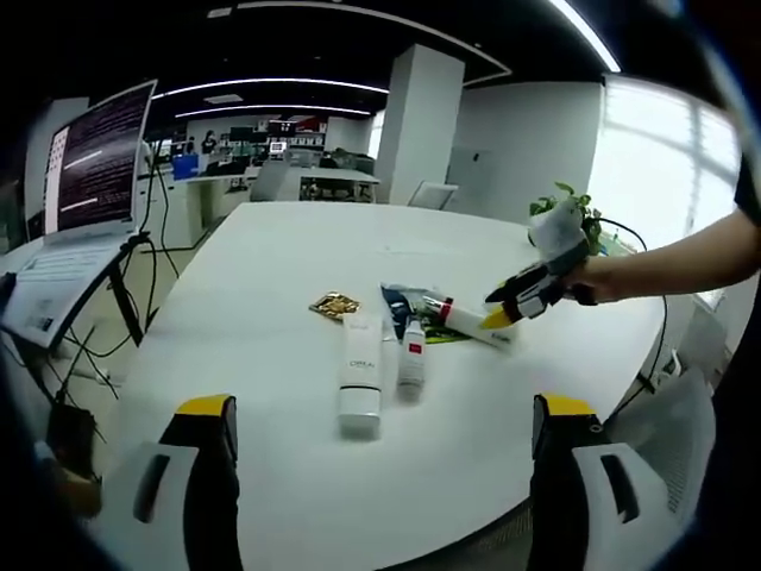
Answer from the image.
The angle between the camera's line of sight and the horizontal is 29 deg.
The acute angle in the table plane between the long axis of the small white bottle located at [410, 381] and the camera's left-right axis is 83 deg.
